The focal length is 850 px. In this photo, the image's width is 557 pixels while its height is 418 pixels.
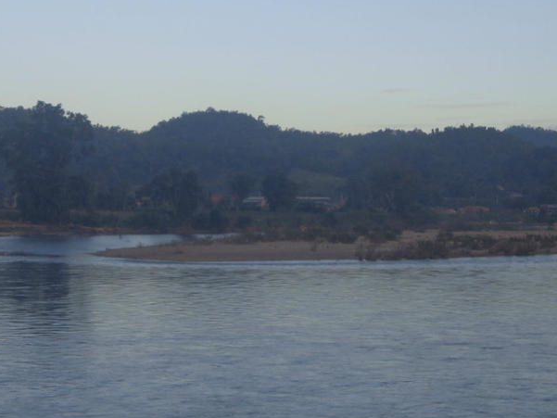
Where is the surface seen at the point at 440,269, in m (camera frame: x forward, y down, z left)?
(57.17, 4.05, -10.91)

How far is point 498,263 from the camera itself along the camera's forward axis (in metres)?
61.3

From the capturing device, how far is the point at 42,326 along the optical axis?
108 feet

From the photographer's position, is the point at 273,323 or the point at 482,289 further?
the point at 482,289

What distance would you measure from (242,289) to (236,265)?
1836cm

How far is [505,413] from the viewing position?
1933 cm

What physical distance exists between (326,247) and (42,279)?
30170 millimetres

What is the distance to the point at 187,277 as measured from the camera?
177 feet

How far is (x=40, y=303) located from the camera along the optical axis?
4082cm

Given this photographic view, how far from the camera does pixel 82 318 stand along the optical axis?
3513 centimetres

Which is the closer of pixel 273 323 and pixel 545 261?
pixel 273 323

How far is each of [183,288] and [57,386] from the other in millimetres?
24251

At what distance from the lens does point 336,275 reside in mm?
53954

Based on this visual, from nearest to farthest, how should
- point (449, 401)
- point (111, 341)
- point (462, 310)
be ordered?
point (449, 401)
point (111, 341)
point (462, 310)

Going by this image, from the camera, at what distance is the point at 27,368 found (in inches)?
968

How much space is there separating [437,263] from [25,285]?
29131 millimetres

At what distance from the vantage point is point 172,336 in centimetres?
2993

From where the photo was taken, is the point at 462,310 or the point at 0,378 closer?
the point at 0,378

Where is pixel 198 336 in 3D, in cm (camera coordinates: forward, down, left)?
(2983, 447, 279)

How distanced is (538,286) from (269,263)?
24711mm

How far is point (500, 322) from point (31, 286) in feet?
92.4

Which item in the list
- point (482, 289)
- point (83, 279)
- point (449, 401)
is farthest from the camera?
point (83, 279)

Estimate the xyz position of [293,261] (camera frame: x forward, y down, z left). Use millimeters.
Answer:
(65956, 4096, -1151)
